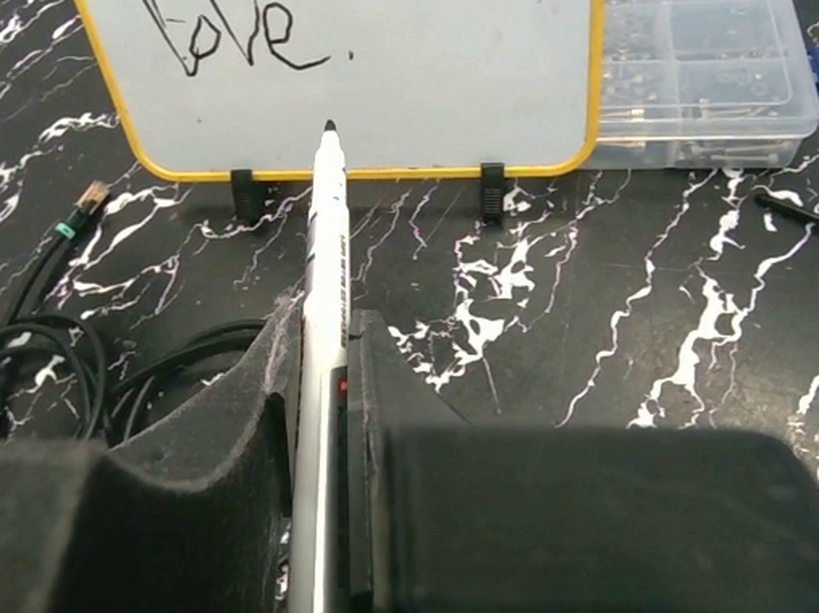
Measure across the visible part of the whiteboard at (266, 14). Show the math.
True size ≈ 27.5 cm
Edges: (81, 14), (600, 14)
Size in the image = 600 − 81 = 519 px
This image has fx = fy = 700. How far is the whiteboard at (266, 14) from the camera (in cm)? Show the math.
Distance from the camera = focal length × true size / size in the image = 700 × 27.5 / 519 = 37.1 cm
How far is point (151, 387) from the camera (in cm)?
38.7
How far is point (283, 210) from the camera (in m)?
0.442
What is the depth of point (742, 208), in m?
0.378
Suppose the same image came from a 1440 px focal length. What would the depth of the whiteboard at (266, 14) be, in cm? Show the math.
Distance from the camera = focal length × true size / size in the image = 1440 × 27.5 / 519 = 76.3 cm
